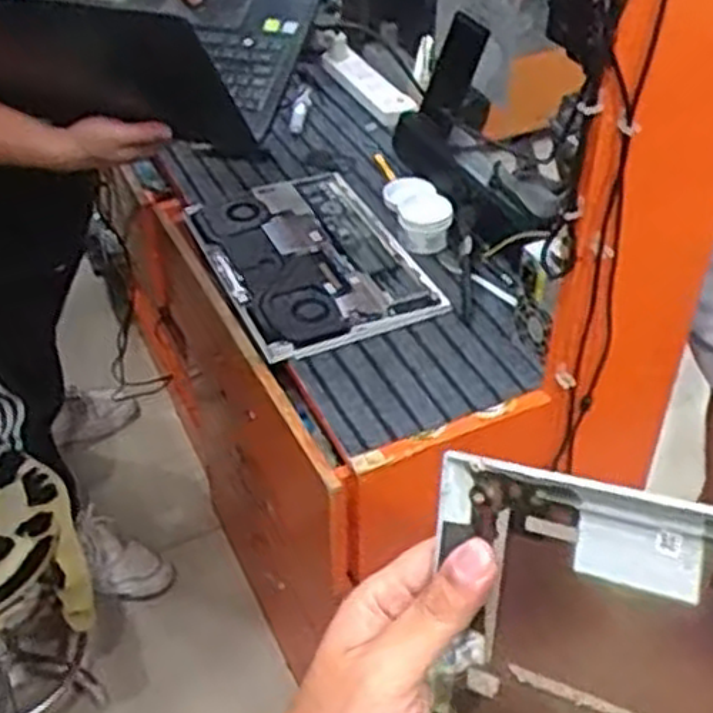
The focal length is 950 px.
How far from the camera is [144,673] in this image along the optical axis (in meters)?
1.747

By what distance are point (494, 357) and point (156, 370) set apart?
3.569 feet

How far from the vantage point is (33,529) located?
1425 mm

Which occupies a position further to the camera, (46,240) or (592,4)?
(46,240)

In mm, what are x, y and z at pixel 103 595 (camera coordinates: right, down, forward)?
(-484, 455, 1838)

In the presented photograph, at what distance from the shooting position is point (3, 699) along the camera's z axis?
1.756 meters

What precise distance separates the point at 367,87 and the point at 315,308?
662 millimetres

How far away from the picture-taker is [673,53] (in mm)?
850

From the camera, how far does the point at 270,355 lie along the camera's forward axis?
120.4 cm

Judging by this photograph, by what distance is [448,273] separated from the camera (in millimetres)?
1346

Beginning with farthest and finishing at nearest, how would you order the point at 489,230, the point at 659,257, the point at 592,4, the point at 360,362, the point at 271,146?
1. the point at 271,146
2. the point at 489,230
3. the point at 360,362
4. the point at 659,257
5. the point at 592,4

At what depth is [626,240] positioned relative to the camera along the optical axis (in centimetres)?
100.5

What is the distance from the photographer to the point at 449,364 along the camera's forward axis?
4.051ft

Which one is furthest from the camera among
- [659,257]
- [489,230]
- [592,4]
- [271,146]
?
[271,146]

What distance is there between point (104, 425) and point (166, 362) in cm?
23.9

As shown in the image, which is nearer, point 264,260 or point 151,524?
point 264,260

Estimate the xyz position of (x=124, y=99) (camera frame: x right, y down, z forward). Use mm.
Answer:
(-273, -304, 1098)

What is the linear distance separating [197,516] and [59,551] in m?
0.596

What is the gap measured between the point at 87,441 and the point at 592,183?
60.12 inches

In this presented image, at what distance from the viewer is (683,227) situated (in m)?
1.030

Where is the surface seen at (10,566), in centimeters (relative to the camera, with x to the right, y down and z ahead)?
(-49.4, 29.9, 136.9)

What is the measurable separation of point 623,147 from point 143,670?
4.276 ft
